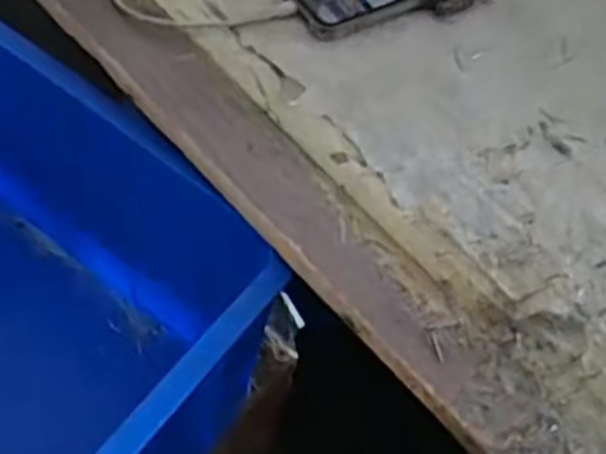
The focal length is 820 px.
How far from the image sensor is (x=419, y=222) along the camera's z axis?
51.7cm

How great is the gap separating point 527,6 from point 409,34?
0.099m

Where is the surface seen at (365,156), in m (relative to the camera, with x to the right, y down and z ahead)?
(0.041, -0.046, 0.537)

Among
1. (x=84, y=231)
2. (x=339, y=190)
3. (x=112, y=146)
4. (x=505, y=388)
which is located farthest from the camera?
(x=84, y=231)

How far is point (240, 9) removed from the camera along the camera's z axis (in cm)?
58.2

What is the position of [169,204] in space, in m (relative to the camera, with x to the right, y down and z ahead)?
(-0.094, -0.016, 0.578)

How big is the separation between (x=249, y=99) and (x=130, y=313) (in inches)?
10.74

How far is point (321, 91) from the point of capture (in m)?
0.556

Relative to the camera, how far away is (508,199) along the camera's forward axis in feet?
1.754

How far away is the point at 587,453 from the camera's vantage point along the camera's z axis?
0.458m

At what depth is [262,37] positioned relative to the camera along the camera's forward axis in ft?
1.881

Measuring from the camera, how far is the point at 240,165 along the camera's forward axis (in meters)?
0.521

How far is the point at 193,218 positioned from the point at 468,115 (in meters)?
0.201

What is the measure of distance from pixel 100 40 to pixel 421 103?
0.227m

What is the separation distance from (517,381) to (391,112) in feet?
0.637

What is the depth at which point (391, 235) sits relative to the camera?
1.680ft

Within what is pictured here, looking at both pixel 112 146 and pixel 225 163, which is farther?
pixel 112 146

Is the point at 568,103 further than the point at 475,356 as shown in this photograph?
Yes

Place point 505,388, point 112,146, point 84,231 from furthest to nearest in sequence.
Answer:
point 84,231 → point 112,146 → point 505,388

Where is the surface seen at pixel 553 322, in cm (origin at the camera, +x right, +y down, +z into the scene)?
(14.6, 5.6, 49.1)

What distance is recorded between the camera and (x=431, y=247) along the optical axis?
51.2 cm

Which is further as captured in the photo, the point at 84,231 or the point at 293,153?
the point at 84,231

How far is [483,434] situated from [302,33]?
294 mm
